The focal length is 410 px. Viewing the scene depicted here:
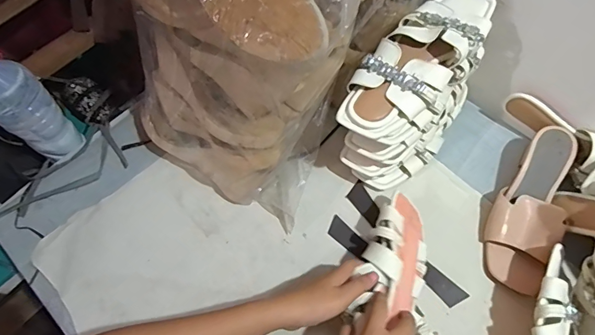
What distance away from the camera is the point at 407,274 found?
20.50 inches

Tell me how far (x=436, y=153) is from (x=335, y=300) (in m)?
0.323

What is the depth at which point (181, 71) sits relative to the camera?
502 millimetres

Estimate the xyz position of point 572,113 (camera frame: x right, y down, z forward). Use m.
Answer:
(0.383, -0.075, 0.580)

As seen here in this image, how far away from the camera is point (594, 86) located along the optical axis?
0.536m

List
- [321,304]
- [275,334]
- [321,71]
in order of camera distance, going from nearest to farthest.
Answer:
[321,304] → [321,71] → [275,334]

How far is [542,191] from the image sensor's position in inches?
22.82

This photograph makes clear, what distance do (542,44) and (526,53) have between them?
0.026 m

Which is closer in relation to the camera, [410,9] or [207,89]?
[207,89]

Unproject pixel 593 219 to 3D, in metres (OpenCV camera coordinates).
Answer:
(0.391, 0.069, 0.548)

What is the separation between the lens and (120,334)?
0.372 m

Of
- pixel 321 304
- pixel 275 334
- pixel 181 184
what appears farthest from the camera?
pixel 181 184

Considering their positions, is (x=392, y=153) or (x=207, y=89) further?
(x=392, y=153)

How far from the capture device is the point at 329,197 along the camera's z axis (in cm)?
62.9

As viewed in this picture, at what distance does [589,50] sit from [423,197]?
0.277 meters

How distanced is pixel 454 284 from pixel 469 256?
0.157ft

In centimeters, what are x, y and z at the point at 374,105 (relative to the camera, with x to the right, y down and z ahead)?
(9.5, -7.6, 50.8)

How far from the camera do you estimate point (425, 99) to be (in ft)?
1.657

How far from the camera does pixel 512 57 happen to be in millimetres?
599

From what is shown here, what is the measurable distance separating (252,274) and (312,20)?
0.360m

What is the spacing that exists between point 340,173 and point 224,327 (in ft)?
1.033

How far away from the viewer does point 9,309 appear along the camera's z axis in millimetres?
1054

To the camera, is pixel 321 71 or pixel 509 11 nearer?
pixel 321 71
